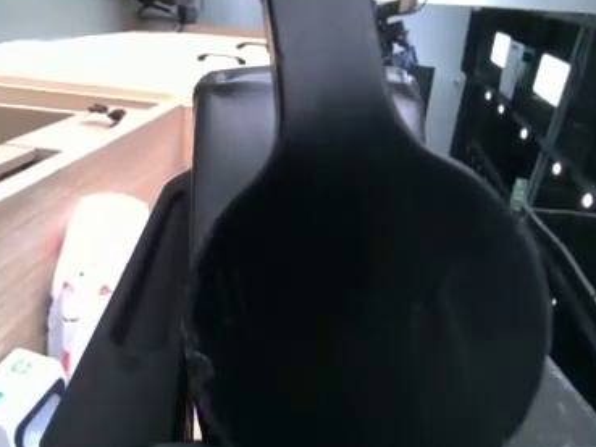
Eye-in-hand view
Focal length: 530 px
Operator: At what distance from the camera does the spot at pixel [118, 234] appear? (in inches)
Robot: approximately 22.6in
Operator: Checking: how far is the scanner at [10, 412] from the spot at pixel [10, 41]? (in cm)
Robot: approximately 137.8cm
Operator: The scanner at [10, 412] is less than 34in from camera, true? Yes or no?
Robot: yes
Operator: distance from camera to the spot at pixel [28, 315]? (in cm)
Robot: approximately 52.8cm
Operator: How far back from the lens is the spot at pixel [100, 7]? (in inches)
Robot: approximately 78.2in
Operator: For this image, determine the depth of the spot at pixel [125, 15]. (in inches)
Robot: approximately 87.4in
